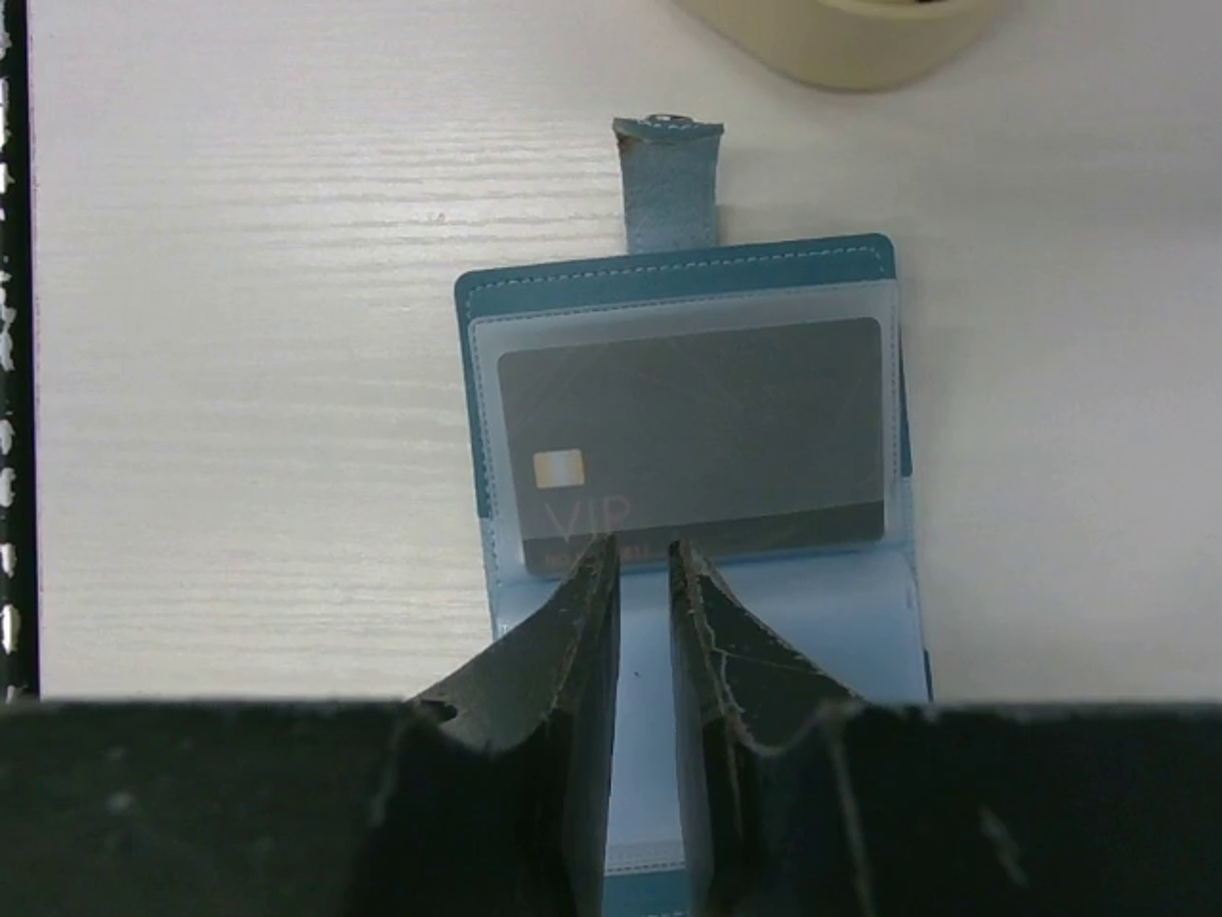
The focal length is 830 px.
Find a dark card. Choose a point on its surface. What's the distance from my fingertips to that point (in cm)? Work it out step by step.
Where the fingertips would meet: pixel (641, 554), depth ≈ 15.0 cm
Dark card: pixel (703, 438), depth ≈ 18.7 cm
Forward = object depth − fingertip depth = 18.7 − 15.0 = 3.7 cm
Right of the fingertips ≈ 1.4 cm
Down from the fingertips ≈ -2.2 cm
Total distance = √(forward² + right² + down²) = √(3.7² + 1.4² + (-2.2)²) = 4.5 cm
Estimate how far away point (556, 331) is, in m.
0.18
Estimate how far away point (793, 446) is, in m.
0.19
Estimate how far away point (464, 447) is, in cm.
20.1
